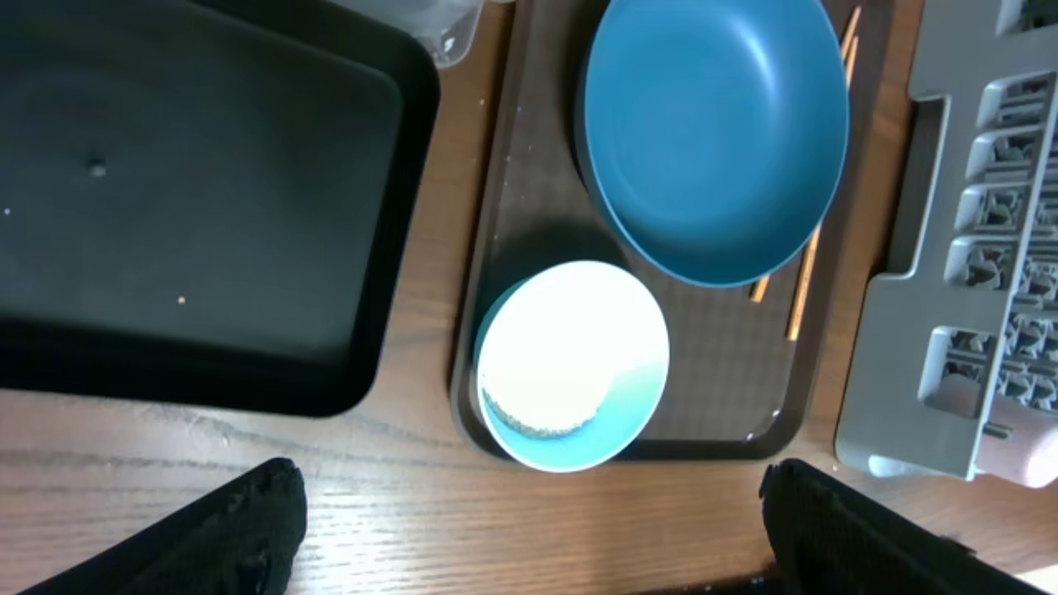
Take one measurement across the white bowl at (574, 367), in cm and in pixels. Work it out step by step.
True size: about 12.4 cm
Edges: (571, 261), (571, 471)
Apparent size = 471 - 261 = 210 px
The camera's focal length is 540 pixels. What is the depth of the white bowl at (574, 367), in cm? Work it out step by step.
Distance from the camera = focal length * true size / apparent size = 540 * 12.4 / 210 = 31.9 cm
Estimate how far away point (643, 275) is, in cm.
36.2
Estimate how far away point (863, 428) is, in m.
0.449
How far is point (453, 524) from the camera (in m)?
0.333
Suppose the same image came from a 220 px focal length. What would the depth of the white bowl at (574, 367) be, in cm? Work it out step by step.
Distance from the camera = focal length * true size / apparent size = 220 * 12.4 / 210 = 13.0 cm
